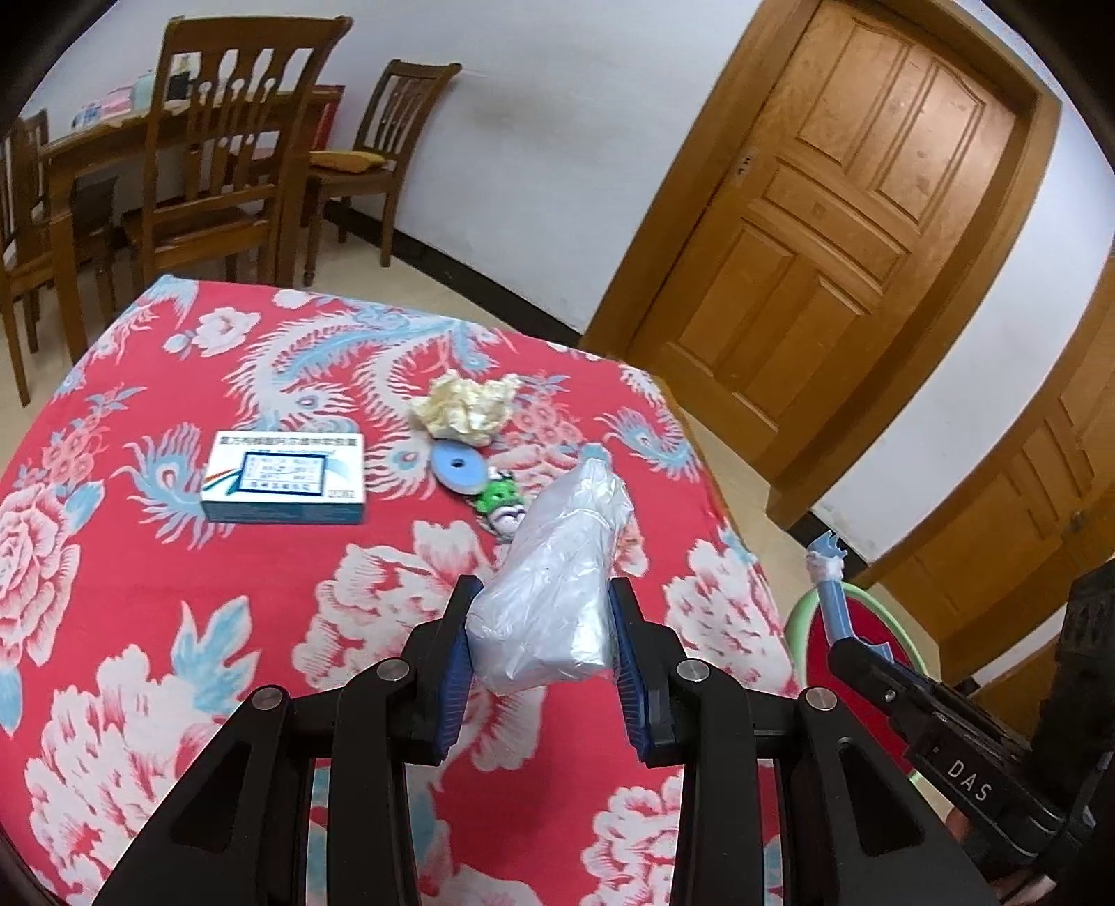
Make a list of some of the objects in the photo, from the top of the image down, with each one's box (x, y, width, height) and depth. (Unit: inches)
- yellow cushion: [309, 151, 77, 23], 44.4 in
- crumpled paper ball: [411, 369, 110, 78], 9.4 in
- white medicine box: [201, 431, 164, 93], 7.1 in
- blue round disc: [431, 439, 57, 57], 10.0 in
- green toy figure: [472, 468, 54, 75], 9.3 in

